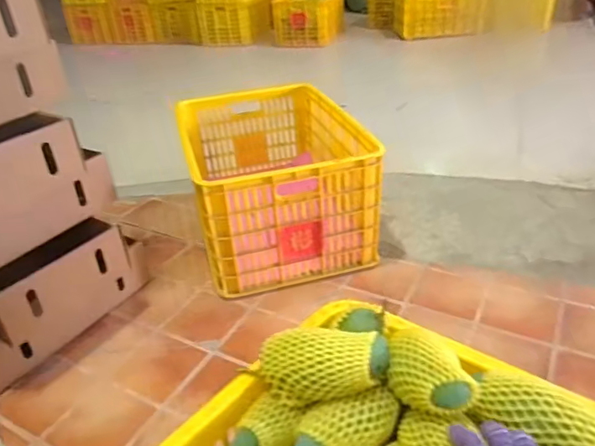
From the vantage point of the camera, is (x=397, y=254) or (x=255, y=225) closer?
(x=255, y=225)

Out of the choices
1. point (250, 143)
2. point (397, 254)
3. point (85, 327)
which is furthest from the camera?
point (250, 143)

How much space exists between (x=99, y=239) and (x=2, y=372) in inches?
11.93

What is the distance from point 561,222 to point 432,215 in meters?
0.34

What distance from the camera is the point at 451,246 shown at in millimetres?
1336

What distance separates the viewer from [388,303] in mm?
1090

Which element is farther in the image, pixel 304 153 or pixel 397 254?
pixel 304 153

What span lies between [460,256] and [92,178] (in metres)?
0.92

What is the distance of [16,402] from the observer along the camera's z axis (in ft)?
2.94

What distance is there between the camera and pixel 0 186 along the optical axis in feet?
2.69

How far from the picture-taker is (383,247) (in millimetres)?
1322

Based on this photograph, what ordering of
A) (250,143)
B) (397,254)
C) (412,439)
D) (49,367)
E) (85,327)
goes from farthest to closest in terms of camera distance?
(250,143), (397,254), (85,327), (49,367), (412,439)

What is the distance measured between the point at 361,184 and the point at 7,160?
0.69 meters

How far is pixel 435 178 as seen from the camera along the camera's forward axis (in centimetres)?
157.6

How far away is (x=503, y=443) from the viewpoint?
0.42m

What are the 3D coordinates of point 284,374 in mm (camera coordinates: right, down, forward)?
(-14, 156, 507)

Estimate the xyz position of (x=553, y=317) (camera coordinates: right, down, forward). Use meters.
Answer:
(0.557, 0.205, 1.070)

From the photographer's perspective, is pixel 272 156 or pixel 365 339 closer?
pixel 365 339

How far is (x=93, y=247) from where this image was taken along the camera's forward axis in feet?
3.30

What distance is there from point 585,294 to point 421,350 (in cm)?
77.0

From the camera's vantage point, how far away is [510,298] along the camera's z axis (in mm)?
1108

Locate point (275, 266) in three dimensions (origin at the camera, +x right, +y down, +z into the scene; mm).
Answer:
(-51, 101, 1148)

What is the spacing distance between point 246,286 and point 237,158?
0.62m
